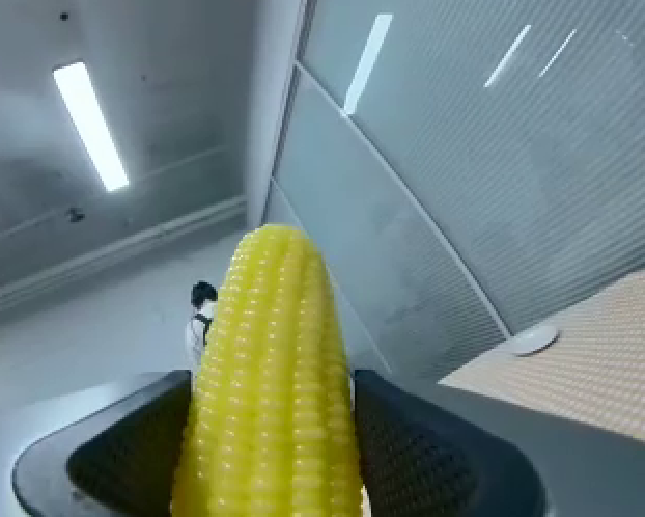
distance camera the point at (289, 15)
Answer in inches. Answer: 55.0 in
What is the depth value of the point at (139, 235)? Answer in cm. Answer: 277.7 cm
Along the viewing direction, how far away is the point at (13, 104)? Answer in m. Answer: 1.638 m
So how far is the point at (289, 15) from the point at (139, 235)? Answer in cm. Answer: 242.9 cm
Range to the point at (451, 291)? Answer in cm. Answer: 139.5 cm
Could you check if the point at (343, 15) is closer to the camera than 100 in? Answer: yes
